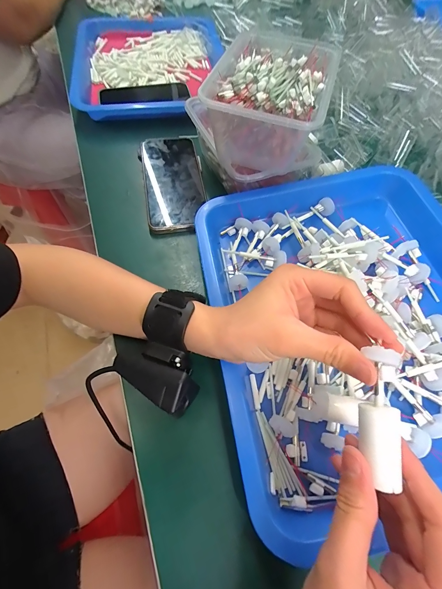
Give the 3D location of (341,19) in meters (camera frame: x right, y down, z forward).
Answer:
(0.283, -0.645, 0.643)

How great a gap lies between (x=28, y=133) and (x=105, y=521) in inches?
32.03

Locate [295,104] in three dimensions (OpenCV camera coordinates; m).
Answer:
(0.072, -0.183, 0.265)

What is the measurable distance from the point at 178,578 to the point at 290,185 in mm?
370

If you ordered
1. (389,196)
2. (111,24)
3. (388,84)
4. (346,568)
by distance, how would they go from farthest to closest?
(111,24), (388,84), (389,196), (346,568)

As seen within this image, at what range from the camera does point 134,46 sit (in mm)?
554

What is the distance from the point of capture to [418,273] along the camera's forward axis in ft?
0.894

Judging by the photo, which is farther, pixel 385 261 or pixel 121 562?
pixel 121 562

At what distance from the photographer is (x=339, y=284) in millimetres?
177

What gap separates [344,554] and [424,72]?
652mm

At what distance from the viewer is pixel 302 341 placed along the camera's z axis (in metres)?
0.172

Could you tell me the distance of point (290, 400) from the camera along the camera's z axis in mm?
239

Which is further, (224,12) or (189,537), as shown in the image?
(224,12)

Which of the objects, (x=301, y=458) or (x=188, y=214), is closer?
(x=301, y=458)

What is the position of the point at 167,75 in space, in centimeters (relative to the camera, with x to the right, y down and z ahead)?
(-9.8, -40.1, 50.3)

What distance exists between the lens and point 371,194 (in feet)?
1.120

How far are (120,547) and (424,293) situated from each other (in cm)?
50.6

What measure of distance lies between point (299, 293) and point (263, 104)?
0.204 metres

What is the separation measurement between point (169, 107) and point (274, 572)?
552mm

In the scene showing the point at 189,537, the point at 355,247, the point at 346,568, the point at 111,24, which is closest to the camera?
the point at 346,568

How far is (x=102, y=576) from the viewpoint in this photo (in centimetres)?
34.8

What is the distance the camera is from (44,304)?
0.254m

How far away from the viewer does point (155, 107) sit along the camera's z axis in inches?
16.56
